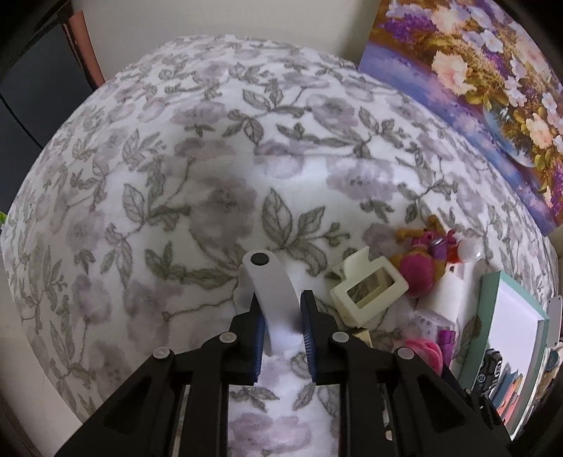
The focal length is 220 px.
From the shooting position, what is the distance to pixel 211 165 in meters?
0.188

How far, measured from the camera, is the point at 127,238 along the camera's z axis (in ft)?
0.547

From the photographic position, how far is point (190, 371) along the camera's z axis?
0.061m

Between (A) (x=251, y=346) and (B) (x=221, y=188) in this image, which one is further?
(B) (x=221, y=188)

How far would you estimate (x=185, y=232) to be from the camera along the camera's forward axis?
0.172m

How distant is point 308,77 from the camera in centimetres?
25.5

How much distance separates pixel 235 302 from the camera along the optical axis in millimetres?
154

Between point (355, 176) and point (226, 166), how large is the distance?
0.404ft

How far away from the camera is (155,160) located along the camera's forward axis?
7.63 inches

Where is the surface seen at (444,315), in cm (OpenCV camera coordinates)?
(13.7, 6.2, 13.5)

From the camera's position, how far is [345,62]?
11.18 inches

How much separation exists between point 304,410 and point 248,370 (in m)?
0.118

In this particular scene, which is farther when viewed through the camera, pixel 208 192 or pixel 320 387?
pixel 208 192

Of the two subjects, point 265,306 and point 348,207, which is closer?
point 265,306

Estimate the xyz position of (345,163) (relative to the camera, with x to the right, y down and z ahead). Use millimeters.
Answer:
(61, -74, 189)

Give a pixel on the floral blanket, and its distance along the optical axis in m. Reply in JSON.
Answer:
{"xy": [211, 176], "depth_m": 0.188}

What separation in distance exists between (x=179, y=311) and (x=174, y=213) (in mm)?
86

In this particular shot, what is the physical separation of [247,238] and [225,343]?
4.28 inches

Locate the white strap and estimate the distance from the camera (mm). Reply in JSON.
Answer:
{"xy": [273, 292], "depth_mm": 102}
